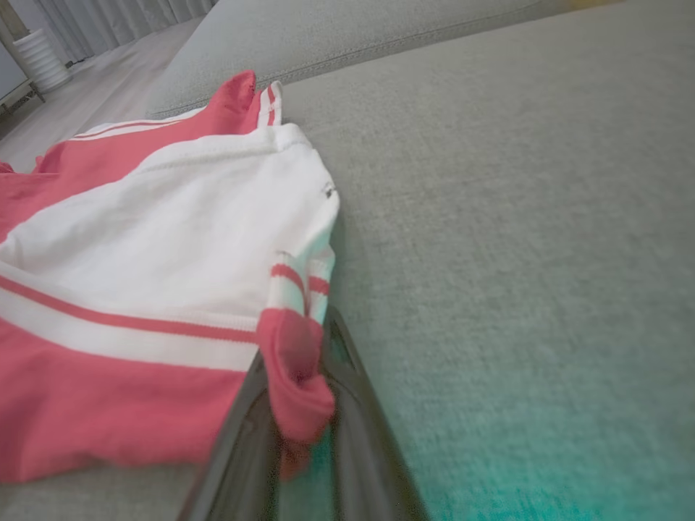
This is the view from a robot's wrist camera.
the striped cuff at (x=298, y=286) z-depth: 9.5 centimeters.
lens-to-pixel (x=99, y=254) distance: 12.2 centimeters.
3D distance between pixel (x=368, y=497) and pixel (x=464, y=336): 5.2 centimeters.
